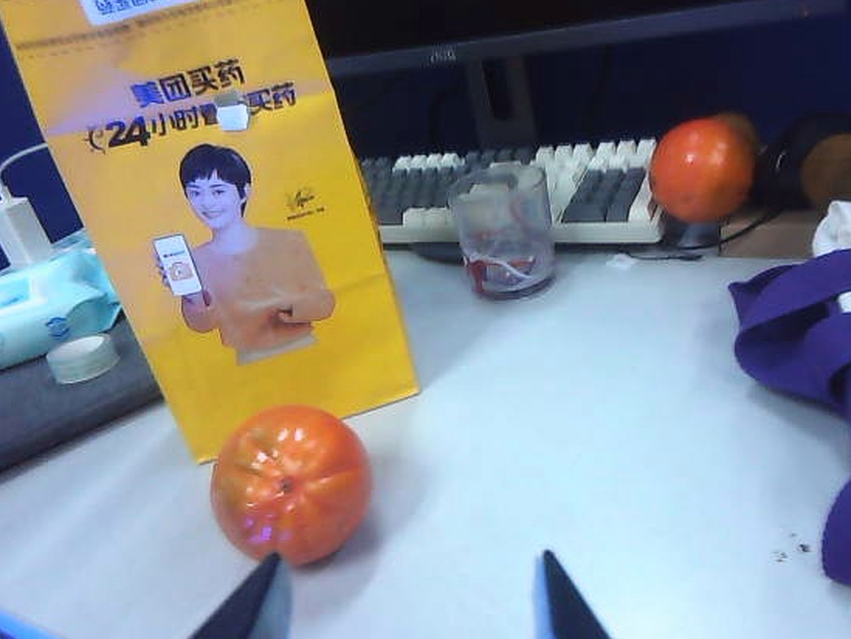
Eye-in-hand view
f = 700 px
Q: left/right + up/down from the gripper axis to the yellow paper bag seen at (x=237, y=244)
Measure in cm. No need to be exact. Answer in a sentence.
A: It's 13 cm to the left and 11 cm down.
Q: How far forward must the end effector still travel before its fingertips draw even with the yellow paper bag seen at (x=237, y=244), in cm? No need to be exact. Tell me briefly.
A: 29 cm in the pointing direction.
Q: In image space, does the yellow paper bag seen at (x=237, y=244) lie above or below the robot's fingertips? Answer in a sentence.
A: In the photo, the yellow paper bag seen at (x=237, y=244) is above the robot's fingertips.
